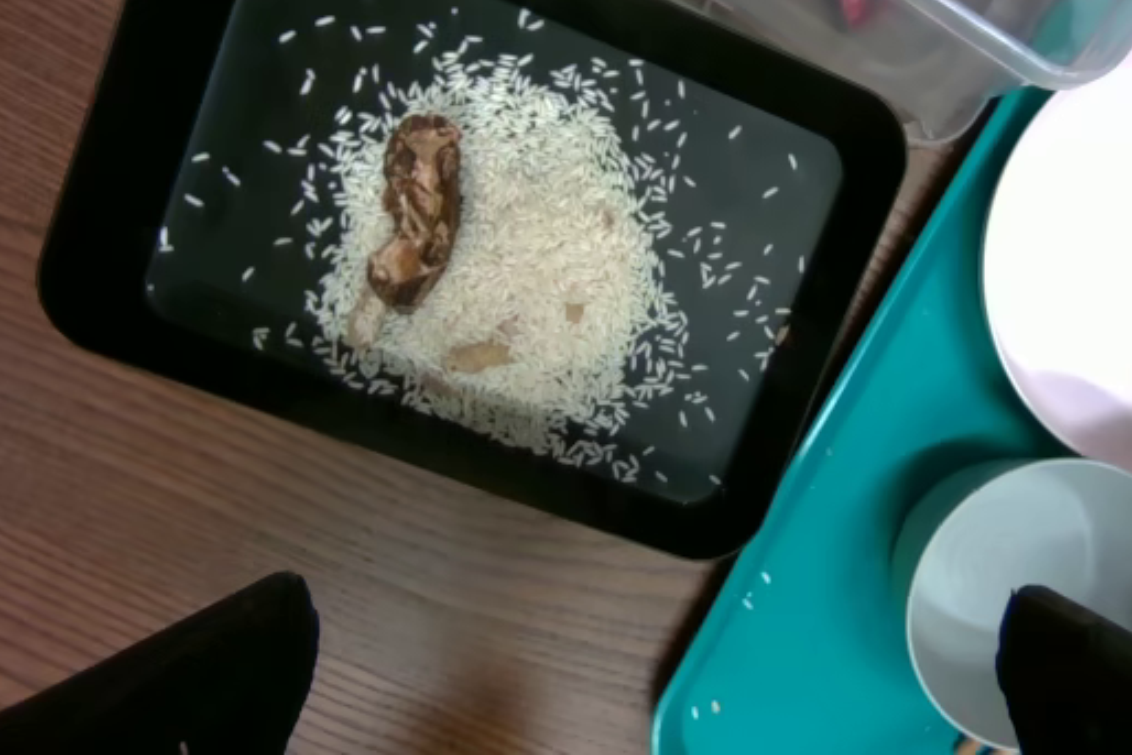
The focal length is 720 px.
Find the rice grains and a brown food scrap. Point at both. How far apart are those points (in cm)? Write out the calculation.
Rice grains: pixel (560, 293), depth ≈ 28.8 cm
Brown food scrap: pixel (412, 205), depth ≈ 26.1 cm
Gap in the image plane ≈ 5.9 cm
Depth gap = 28.8 - 26.1 = 2.7 cm
Straight-line distance = √(gap in the image plane² + depth gap²) = √(5.9² + 2.7²) = 6.5 cm
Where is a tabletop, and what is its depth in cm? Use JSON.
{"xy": [86, 557], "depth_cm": 29.4}
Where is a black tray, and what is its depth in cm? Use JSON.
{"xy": [106, 205], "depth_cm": 25.6}
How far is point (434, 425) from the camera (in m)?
0.294
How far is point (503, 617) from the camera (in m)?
0.311
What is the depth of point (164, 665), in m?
0.067
